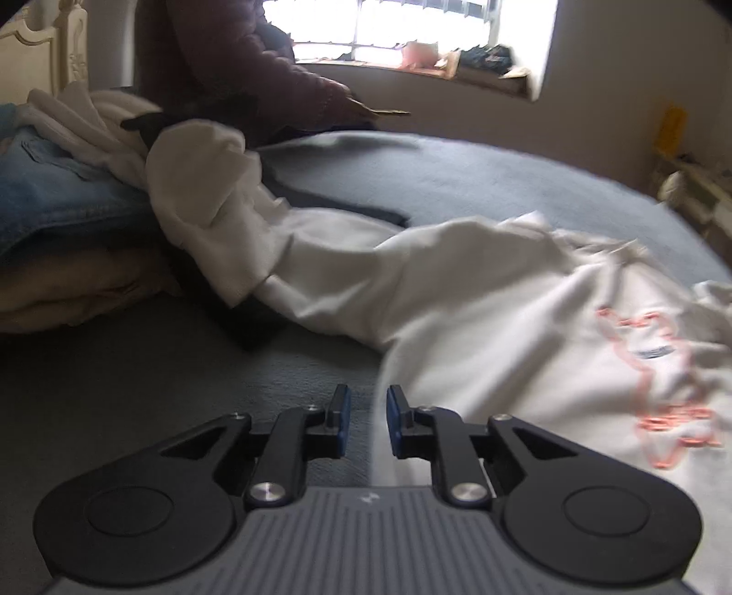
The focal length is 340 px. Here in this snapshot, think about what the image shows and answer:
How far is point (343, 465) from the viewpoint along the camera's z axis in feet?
0.523

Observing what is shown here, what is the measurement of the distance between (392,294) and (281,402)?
0.343 ft

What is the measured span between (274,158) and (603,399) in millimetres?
529

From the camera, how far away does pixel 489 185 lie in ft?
1.563

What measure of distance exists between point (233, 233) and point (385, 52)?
197.3cm

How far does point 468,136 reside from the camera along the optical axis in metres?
1.259

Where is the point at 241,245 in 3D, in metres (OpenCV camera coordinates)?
(-0.083, -0.044, 0.210)

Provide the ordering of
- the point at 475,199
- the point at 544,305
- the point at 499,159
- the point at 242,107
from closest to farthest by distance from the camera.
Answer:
the point at 242,107 → the point at 544,305 → the point at 475,199 → the point at 499,159

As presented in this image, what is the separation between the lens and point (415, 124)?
1240mm

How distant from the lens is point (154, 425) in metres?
0.158

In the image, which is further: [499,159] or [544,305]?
[499,159]

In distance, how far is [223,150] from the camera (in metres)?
0.192

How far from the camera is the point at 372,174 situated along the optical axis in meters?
0.454

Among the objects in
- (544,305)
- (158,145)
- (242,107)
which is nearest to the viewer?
(158,145)

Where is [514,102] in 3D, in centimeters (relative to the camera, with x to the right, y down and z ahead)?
(61.8, -89.5, 115.3)

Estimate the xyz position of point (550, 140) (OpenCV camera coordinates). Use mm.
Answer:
(807, -770, 1229)

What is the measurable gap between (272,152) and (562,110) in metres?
1.344

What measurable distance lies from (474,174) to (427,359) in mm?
412

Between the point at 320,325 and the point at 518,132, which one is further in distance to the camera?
the point at 518,132

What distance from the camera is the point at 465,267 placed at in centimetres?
26.3

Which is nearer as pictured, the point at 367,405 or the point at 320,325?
the point at 367,405

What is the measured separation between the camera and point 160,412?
16.4 cm

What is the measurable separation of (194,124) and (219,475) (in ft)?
0.734
